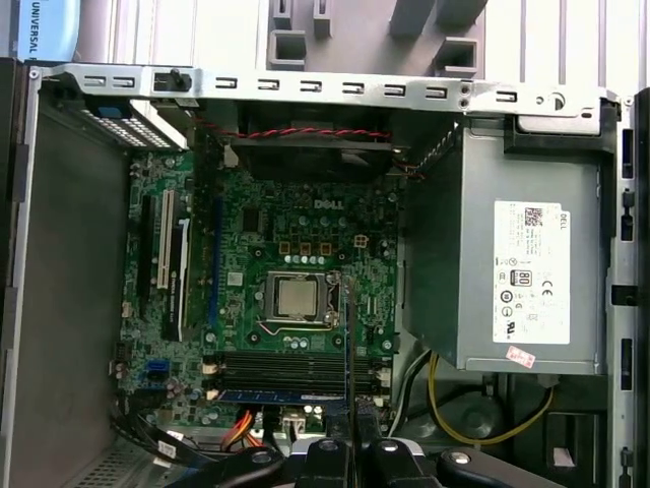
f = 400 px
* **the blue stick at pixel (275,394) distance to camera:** 339 mm
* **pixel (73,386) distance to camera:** 296 mm
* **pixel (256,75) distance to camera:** 208 mm
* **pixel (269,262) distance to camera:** 360 mm
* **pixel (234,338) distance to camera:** 357 mm
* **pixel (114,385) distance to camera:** 351 mm
